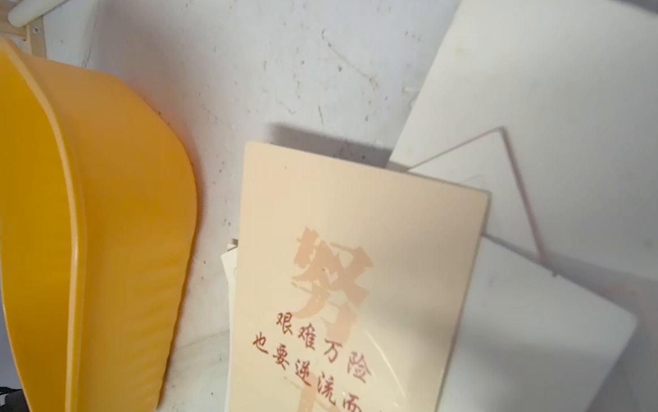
* **point (537, 85) distance to camera:** 0.10 m
* **point (552, 233) depth value:** 0.10 m
* **far object point (569, 69) vs point (263, 78):** point (263, 78)
* **nearest pick (point (516, 270), point (23, 39)):** point (516, 270)
